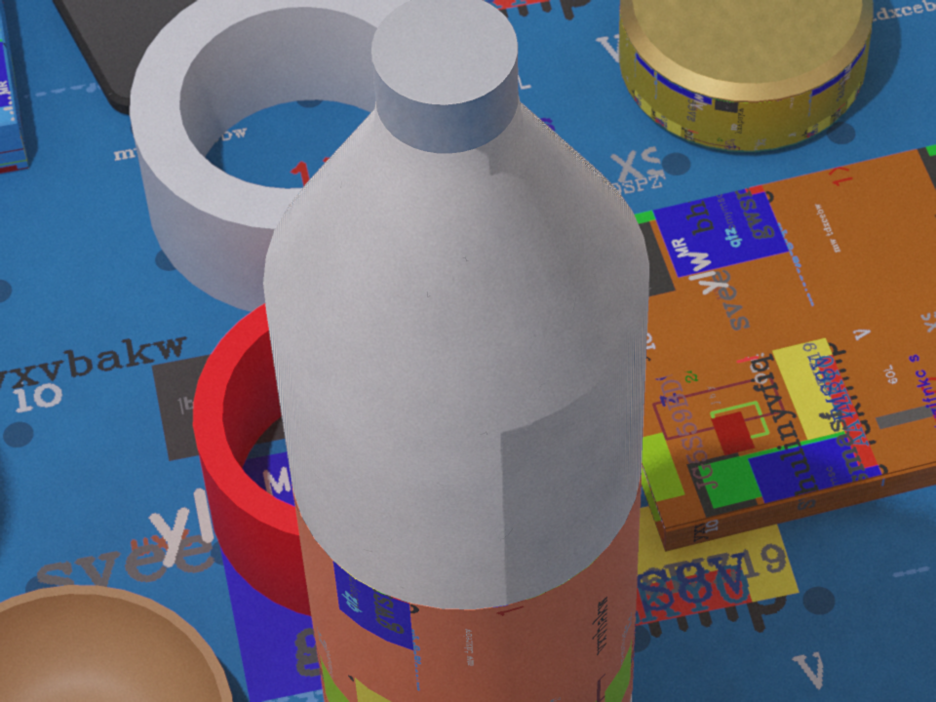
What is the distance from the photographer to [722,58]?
0.94 metres

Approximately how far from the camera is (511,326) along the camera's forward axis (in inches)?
24.19

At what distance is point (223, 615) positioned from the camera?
86.7 centimetres

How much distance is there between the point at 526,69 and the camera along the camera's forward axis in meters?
0.99

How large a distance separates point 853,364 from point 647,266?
0.861 feet

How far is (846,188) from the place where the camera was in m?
0.94

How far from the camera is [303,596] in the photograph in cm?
85.6

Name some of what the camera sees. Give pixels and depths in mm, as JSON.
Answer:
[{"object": "bottle", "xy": [462, 386], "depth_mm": 619}]

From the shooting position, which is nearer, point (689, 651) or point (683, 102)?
point (689, 651)

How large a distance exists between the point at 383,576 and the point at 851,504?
0.24 meters

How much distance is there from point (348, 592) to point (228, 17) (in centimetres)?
29.4

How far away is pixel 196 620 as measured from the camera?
0.87m

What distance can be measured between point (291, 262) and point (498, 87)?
80mm

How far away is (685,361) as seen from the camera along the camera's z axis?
0.90 m

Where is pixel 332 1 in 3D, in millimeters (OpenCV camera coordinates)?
(-45, -115, 942)

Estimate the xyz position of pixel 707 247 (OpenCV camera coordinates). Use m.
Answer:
(0.078, -0.034, 0.924)

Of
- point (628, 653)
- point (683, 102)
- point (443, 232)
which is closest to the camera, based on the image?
point (443, 232)

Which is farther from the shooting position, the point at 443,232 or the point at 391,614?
the point at 391,614
